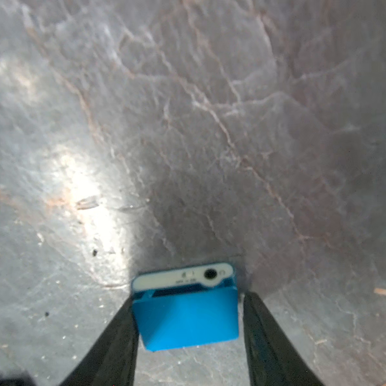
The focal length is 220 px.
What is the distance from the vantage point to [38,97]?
0.188ft

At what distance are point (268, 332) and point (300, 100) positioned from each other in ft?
0.227

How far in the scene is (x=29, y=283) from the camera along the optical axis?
0.084 meters

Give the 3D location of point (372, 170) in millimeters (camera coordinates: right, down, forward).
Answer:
(61, -7, 75)

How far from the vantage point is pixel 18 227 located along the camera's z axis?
0.073 metres

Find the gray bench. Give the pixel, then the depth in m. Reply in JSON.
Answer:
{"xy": [311, 134], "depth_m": 0.067}

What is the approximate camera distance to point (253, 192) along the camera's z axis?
7.5 centimetres

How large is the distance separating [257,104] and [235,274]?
6.2cm

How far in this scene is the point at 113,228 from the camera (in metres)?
0.077

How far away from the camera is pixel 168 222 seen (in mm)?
77

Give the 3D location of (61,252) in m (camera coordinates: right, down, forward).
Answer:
(-0.048, 0.021, 0.079)

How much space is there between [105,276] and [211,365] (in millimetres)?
77

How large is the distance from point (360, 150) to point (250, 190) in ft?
0.122

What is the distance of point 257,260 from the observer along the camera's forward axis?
88 millimetres

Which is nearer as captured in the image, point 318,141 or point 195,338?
point 318,141

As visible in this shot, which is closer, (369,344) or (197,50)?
(197,50)

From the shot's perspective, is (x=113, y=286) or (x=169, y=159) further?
(x=113, y=286)

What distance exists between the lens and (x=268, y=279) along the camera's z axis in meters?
0.093
